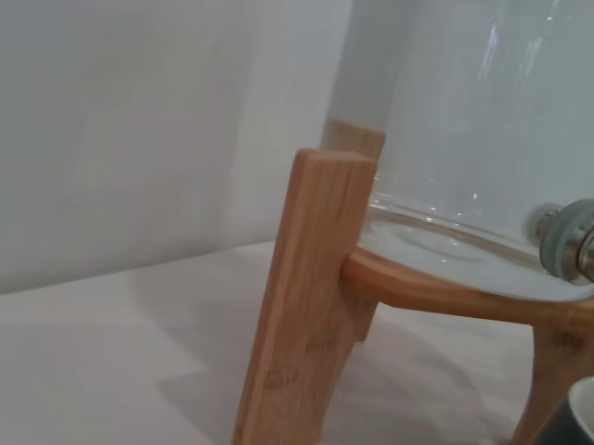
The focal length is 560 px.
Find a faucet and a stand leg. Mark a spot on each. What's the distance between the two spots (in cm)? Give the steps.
Faucet: pixel (568, 243), depth ~ 21.3 cm
Stand leg: pixel (306, 297), depth ~ 22.6 cm
Gap in the image plane ~ 10.0 cm
Depth gap = 22.6 - 21.3 = 1.3 cm
Straight-line distance = sqrt(gap in the image plane**2 + depth gap**2) = sqrt(10.0**2 + 1.3**2) = 10.1 cm
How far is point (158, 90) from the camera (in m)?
0.39
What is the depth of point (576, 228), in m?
0.21
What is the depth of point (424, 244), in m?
0.26
